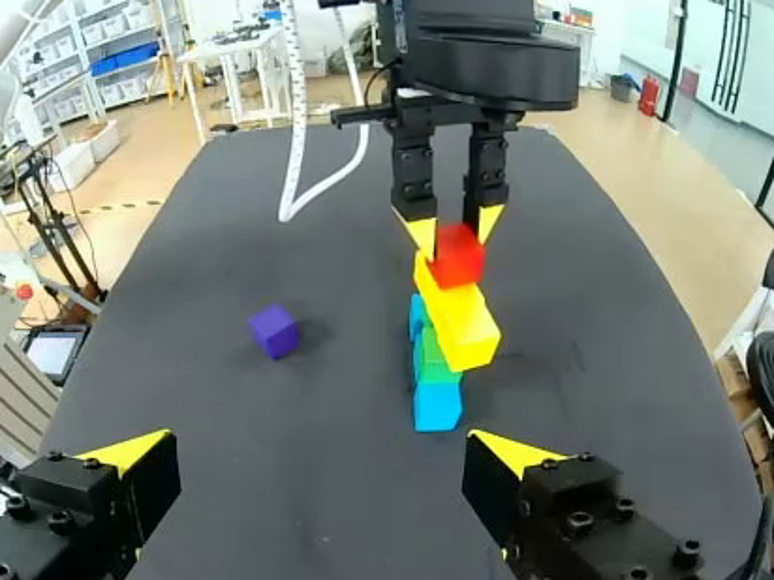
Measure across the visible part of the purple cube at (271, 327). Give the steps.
Actual size ~ 4.4 cm
Edges: (257, 313), (293, 349)
Size in the image = sqrt((293 - 257)**2 + (349 - 313)**2) = 51 px
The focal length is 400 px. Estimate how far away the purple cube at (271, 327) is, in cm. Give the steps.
Depth = focal length * actual size / size in the image = 400 * 4.4 / 51 = 34.5 cm
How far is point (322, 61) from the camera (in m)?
3.527
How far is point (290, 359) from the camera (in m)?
0.343
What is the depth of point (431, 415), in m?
0.273
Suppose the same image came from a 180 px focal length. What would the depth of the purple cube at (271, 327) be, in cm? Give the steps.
Depth = focal length * actual size / size in the image = 180 * 4.4 / 51 = 15.5 cm
